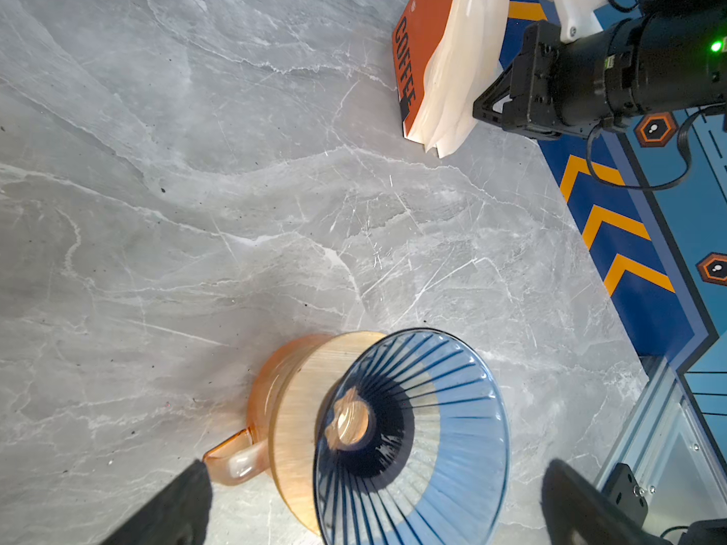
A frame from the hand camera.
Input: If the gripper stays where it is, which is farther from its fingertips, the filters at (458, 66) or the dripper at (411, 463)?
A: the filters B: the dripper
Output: A: the filters
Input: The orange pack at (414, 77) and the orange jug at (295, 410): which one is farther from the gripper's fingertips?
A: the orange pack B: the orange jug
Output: A: the orange pack
